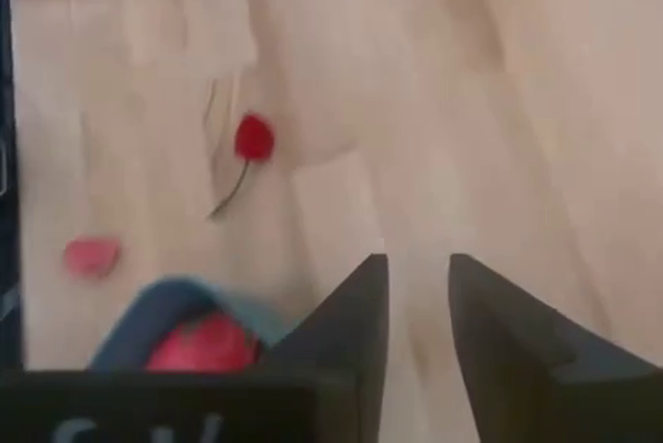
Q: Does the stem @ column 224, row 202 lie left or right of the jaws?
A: Left
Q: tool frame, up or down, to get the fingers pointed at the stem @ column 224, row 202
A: Down
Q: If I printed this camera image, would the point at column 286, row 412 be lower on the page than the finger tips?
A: Yes
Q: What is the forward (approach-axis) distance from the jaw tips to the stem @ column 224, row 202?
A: 16 cm
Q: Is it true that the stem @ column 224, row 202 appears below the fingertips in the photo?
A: No
